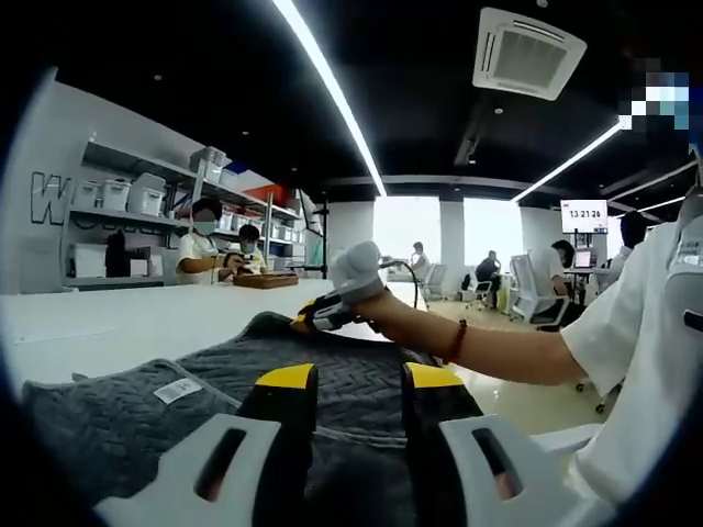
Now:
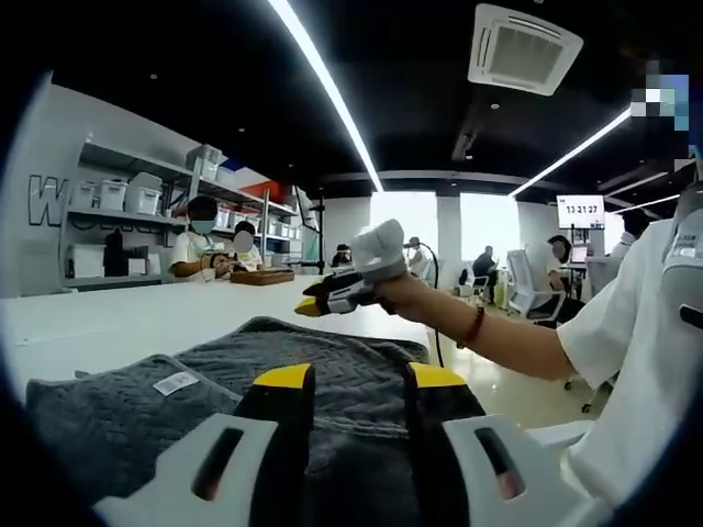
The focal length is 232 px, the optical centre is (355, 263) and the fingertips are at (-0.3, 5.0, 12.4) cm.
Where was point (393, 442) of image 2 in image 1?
[403, 452]
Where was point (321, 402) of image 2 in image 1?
[332, 411]
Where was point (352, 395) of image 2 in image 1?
[364, 404]
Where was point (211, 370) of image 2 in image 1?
[214, 377]
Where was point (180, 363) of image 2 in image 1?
[182, 369]
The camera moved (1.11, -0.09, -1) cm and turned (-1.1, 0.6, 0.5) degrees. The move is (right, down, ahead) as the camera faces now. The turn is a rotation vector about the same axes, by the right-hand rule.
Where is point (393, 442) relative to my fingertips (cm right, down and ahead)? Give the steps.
Match in image 1: (403, 452)
Lens distortion: too large to triangulate
Estimated depth ~ 13.0 cm
Right of the camera ~ 2.8 cm
Down from the camera ~ 13.1 cm
From the fingertips = (right, down, depth) - fingertips = (2.8, 13.1, 13.0) - (-0.3, 5.0, 12.4) = (3.1, 8.1, 0.6) cm
Would the fingertips close on that exact spot? no
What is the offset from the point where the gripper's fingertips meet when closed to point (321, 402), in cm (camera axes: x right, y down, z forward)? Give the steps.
Match in image 1: (332, 411)
Lens distortion: too large to triangulate
Estimated depth ~ 19.6 cm
Right of the camera ~ -3.3 cm
Down from the camera ~ 13.6 cm
From the fingertips = (right, down, depth) - fingertips = (-3.3, 13.6, 19.6) - (-0.3, 5.0, 12.4) = (-3.0, 8.6, 7.2) cm
Would the fingertips close on that exact spot? no
